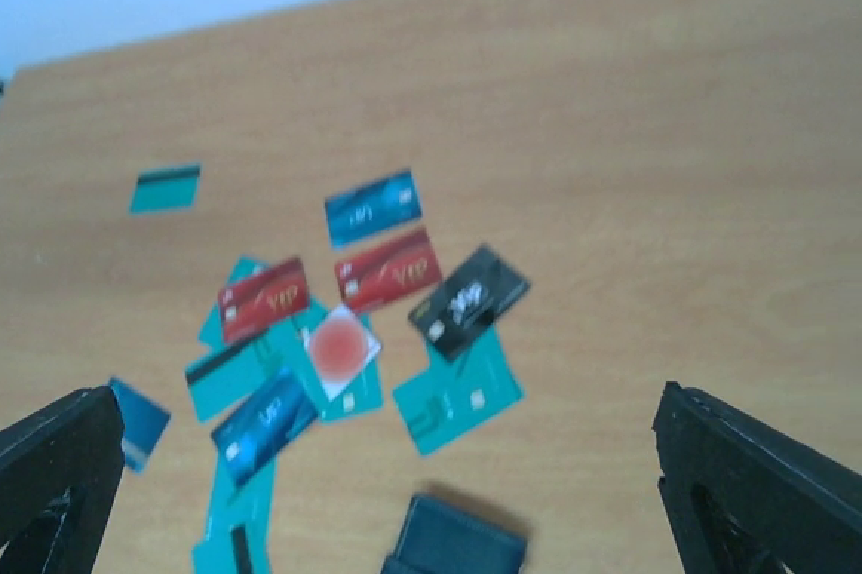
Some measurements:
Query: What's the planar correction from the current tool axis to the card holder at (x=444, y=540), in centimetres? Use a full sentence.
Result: Aligning the claw with the card holder at (x=444, y=540) in gripper coordinates takes 3.6 centimetres to the right and 27.1 centimetres down.
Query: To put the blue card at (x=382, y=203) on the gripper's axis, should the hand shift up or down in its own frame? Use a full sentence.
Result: In the gripper's own frame, pointing straight at the blue card at (x=382, y=203) requires the gripper to move down.
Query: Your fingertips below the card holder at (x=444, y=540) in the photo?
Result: No.
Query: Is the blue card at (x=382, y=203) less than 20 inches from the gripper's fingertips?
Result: Yes
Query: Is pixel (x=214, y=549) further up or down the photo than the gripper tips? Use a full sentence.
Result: In the photo, pixel (x=214, y=549) appears further down.
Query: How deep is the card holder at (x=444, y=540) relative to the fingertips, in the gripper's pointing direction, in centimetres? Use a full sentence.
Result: The fingertips would come level with the card holder at (x=444, y=540) after a forward move of 16.7 centimetres.
